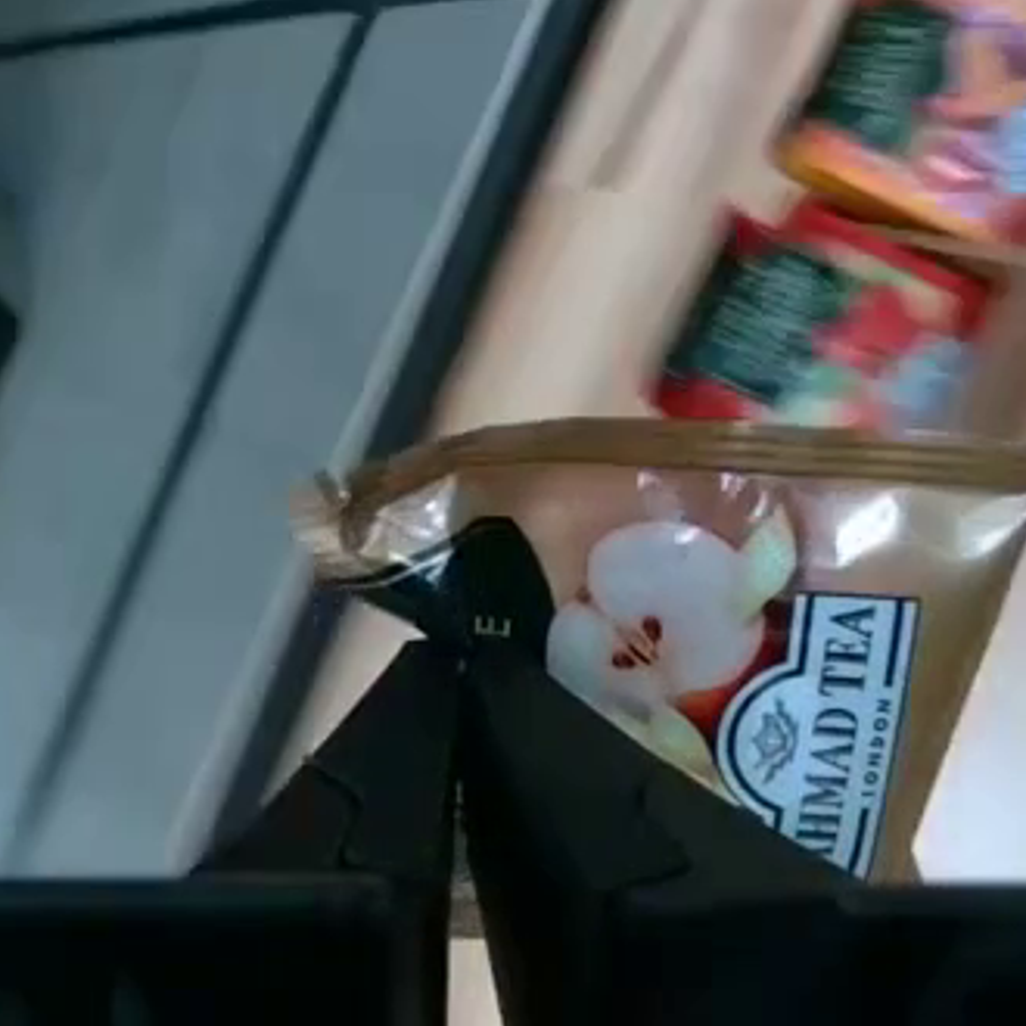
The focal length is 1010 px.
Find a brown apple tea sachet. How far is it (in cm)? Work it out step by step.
Pixel: (741, 576)
Opposite edges: (394, 461), (973, 668)
Span in pixels = sqrt((973 - 394)^2 + (668 - 461)^2) = 615 px
Physical span ≈ 6.4 cm
Depth = focal length * physical span / span in pixels = 1010 * 6.4 / 615 = 10.5 cm
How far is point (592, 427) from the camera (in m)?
0.096
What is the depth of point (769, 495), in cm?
9.8
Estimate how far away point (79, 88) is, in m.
2.798
